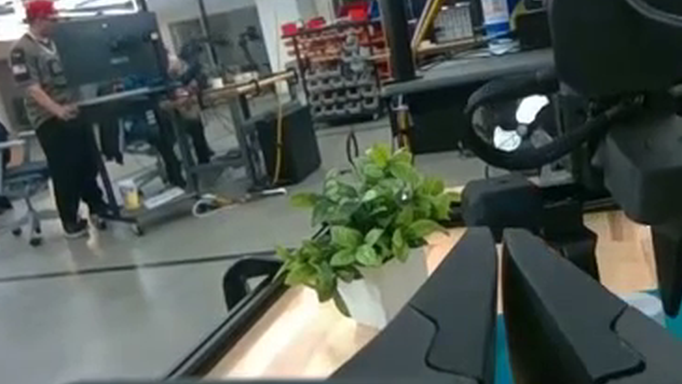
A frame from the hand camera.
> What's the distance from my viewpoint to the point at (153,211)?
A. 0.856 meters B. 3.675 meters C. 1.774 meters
B.
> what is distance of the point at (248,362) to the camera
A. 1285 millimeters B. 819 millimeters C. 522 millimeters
C.
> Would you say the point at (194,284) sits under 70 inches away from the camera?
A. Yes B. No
B.
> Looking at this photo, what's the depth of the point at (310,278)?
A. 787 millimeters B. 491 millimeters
B.
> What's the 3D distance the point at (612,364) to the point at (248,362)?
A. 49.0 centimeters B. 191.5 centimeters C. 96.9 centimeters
A.
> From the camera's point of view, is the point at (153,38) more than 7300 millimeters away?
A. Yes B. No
B.
